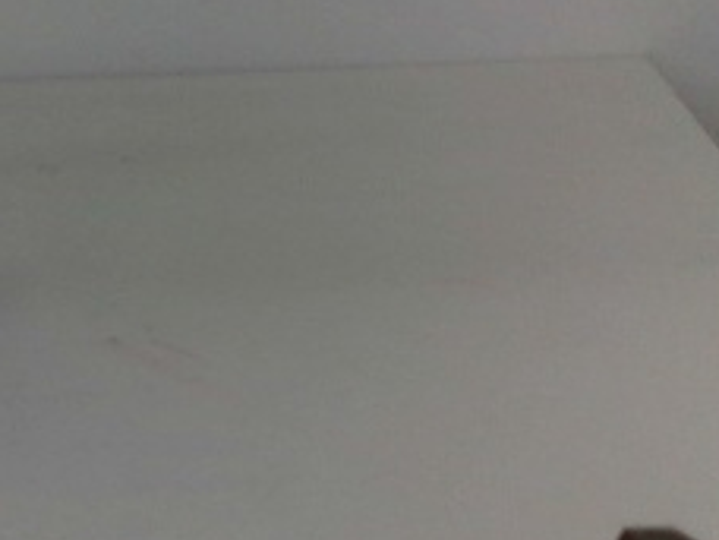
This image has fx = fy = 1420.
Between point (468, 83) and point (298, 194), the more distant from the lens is point (468, 83).
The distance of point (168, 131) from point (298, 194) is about 77 mm.
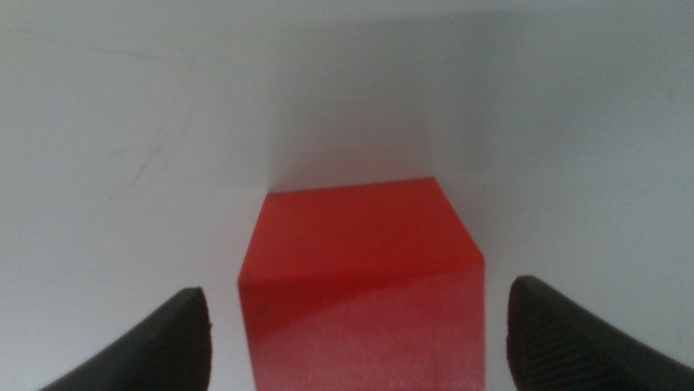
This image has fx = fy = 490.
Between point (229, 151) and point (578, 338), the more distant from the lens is point (229, 151).
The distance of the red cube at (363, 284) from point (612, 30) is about 94 mm.
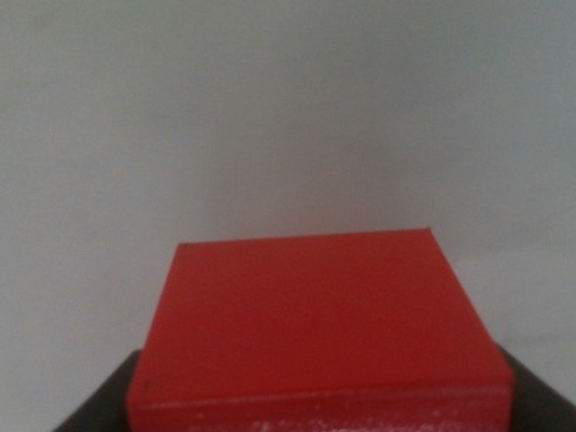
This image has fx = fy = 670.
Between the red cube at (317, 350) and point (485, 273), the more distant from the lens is point (485, 273).
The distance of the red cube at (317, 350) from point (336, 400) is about 10 mm.
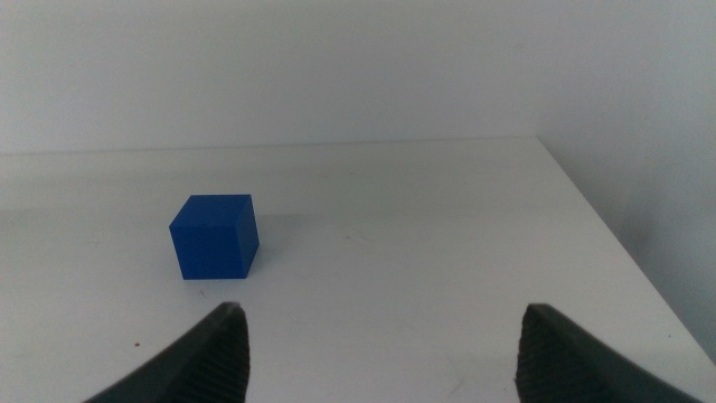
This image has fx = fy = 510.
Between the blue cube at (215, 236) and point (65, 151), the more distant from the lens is point (65, 151).
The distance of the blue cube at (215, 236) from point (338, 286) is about 103 mm.
